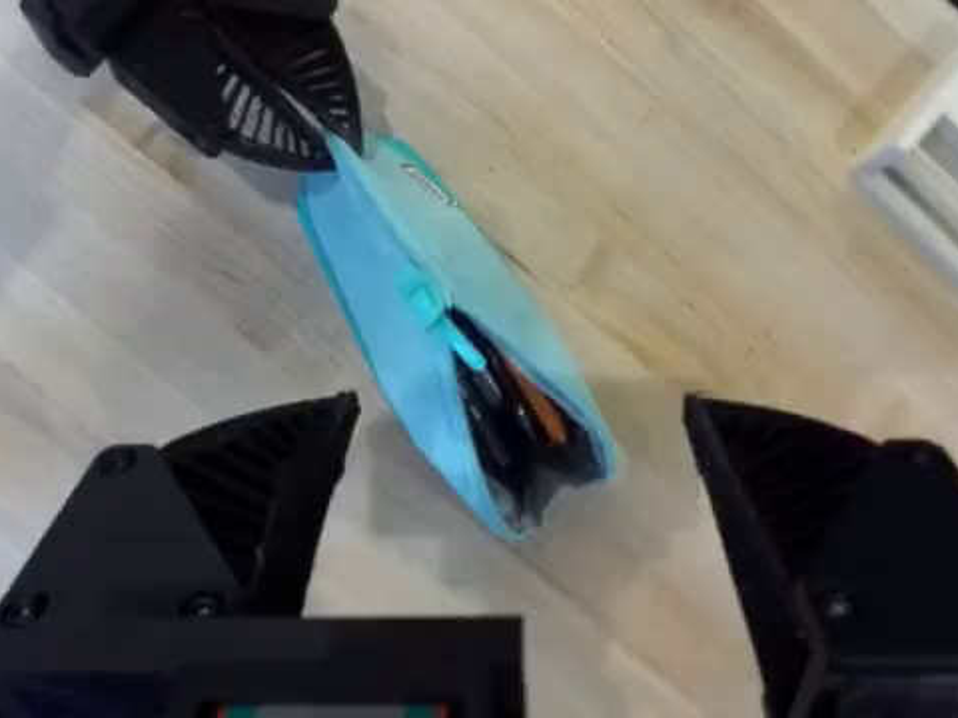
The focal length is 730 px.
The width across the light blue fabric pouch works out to 91 millimeters.
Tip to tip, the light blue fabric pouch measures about 203 millimeters.
